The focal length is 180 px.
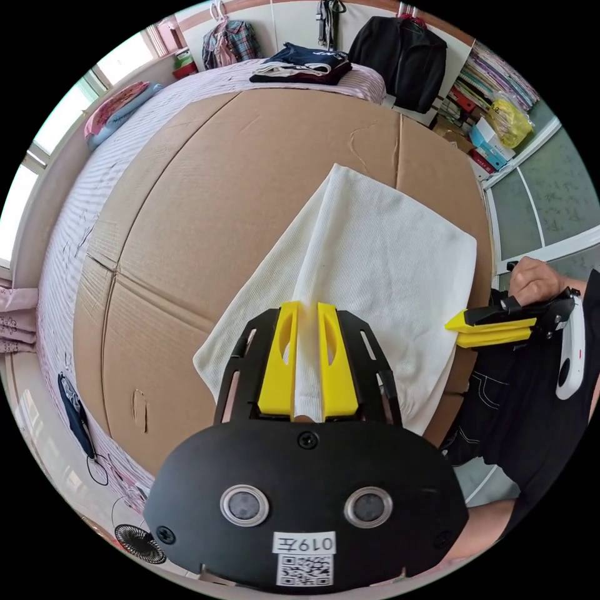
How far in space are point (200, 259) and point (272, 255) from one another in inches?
6.35

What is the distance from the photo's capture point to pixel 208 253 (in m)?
0.326

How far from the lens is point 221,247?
0.326m

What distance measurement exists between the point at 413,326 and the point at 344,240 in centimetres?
20.3

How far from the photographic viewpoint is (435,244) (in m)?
0.290

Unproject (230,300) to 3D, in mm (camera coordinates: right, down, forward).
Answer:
(-136, -8, 317)

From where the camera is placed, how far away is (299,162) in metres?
0.338

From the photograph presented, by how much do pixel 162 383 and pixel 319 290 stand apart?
16.16 inches

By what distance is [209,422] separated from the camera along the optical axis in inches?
11.85

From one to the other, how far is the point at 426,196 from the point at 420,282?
0.250m

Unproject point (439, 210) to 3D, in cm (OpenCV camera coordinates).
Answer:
(34.3, -23.6, 32.7)

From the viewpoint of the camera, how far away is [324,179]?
0.332 m

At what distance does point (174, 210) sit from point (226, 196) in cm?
15.2

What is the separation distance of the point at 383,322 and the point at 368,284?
7.0 centimetres

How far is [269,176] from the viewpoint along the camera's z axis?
1.104 ft

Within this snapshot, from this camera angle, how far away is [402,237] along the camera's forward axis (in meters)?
0.296

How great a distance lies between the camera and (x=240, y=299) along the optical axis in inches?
11.59

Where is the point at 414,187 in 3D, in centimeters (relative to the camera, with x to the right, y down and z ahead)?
(27.9, -29.3, 33.1)
